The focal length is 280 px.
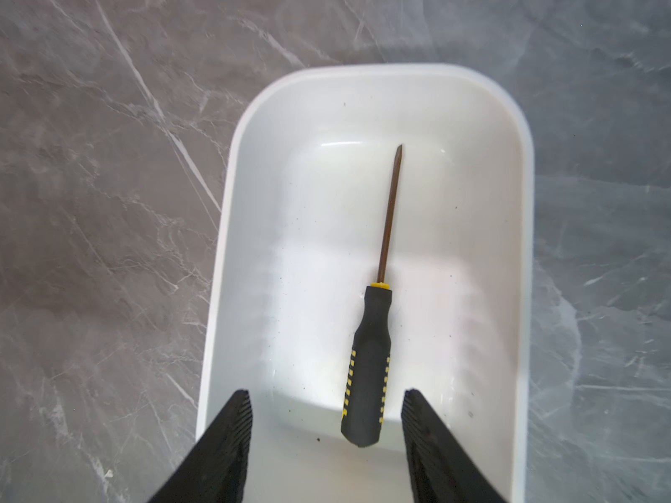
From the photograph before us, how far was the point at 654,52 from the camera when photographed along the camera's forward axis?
0.633ft

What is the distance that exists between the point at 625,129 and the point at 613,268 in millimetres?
90

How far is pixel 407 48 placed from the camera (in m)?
0.223

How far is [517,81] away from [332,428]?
0.274m

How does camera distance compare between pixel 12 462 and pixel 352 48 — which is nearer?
pixel 352 48

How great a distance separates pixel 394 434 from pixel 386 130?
0.205 metres

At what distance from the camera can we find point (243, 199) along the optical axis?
17.6 centimetres

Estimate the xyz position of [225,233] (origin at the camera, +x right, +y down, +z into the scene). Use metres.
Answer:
(-0.064, -0.010, 0.163)

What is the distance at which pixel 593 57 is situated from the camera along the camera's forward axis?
19.9 cm

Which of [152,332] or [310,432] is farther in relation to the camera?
[152,332]

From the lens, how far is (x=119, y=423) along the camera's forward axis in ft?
0.786

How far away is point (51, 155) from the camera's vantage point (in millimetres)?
275

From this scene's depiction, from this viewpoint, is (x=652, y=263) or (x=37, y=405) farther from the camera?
(x=37, y=405)

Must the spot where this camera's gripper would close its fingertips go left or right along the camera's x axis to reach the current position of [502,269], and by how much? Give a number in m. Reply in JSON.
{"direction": "right", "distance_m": 0.090}

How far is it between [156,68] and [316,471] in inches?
13.66

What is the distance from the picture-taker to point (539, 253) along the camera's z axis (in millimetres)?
195

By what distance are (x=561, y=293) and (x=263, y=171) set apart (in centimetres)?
21.6

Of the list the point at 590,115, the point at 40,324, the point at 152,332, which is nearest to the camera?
the point at 590,115

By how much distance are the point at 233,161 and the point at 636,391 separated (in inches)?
11.08

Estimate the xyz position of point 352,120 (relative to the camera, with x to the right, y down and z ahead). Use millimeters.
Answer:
(12, -87, 199)

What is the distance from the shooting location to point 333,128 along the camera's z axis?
0.686 feet

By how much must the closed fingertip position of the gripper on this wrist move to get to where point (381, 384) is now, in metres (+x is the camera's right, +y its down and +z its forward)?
(0.031, 0.031, 0.086)

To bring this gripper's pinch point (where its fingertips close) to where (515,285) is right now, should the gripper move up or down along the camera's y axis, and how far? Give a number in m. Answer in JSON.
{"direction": "up", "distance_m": 0.033}

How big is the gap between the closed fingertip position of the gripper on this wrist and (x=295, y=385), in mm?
128

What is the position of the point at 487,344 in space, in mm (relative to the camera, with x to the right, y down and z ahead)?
(86, 49, 163)

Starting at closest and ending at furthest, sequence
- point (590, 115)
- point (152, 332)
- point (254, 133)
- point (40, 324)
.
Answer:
point (254, 133) < point (590, 115) < point (152, 332) < point (40, 324)

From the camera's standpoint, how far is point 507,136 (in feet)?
0.480
